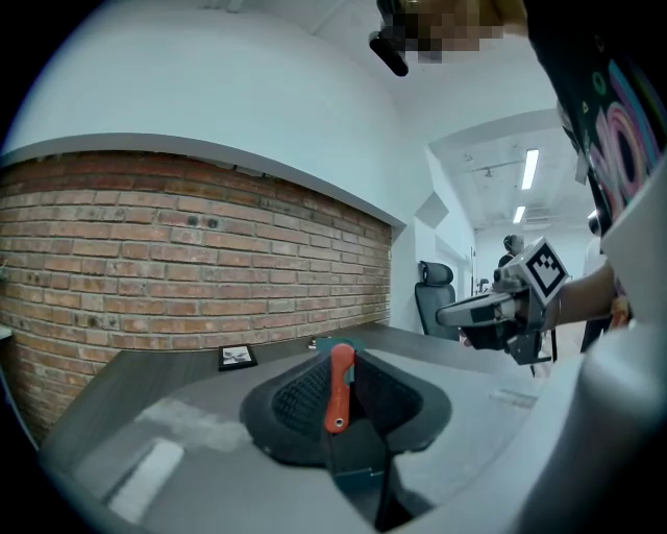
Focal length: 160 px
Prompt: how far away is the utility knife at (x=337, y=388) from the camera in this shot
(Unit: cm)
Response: 9.6 cm

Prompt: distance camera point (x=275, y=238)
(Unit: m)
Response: 0.592 m

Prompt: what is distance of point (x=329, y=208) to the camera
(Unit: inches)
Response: 30.2 in

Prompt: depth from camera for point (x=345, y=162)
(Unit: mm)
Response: 660 mm

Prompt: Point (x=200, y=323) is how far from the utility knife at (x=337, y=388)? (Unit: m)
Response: 0.561 m

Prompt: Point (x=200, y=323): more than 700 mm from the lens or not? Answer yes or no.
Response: no

